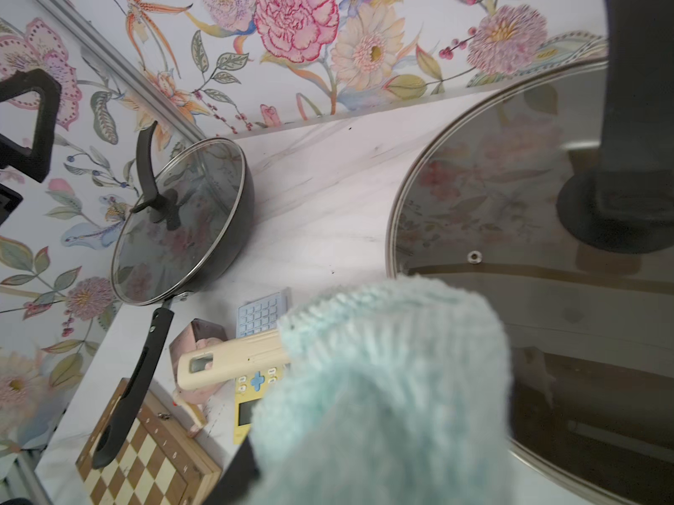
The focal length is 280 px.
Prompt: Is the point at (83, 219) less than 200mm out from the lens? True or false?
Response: false

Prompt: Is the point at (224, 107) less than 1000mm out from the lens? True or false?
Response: true

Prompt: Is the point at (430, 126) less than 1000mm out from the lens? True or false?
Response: true

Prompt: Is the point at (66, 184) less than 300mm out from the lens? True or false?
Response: false

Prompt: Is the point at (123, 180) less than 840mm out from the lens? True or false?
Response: true

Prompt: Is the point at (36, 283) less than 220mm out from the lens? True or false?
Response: false

